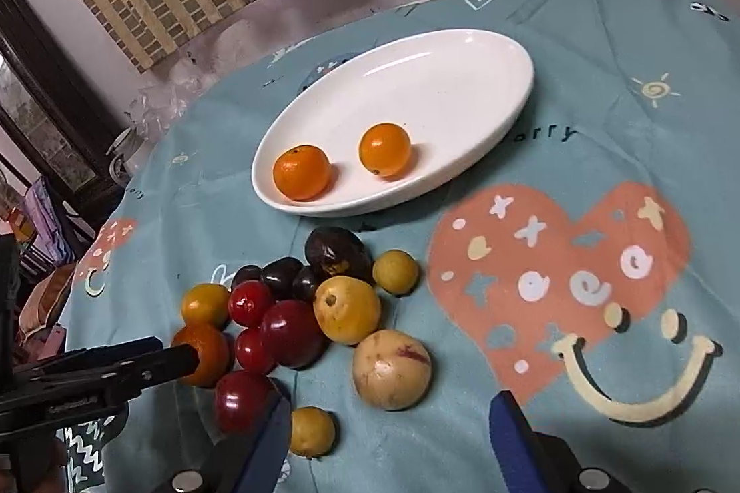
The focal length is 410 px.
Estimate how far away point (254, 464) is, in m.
0.085
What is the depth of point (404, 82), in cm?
36.7
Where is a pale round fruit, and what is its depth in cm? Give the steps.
Pixel: (391, 369)
Edge pixels: (392, 329), (392, 411)
Size in pixels = 411 - 329 = 82 px
True size: about 4.0 cm
Depth = focal length * true size / size in pixels = 410 * 4.0 / 82 = 20.0 cm
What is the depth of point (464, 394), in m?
0.191
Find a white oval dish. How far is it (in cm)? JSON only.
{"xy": [465, 60], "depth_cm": 33.3}
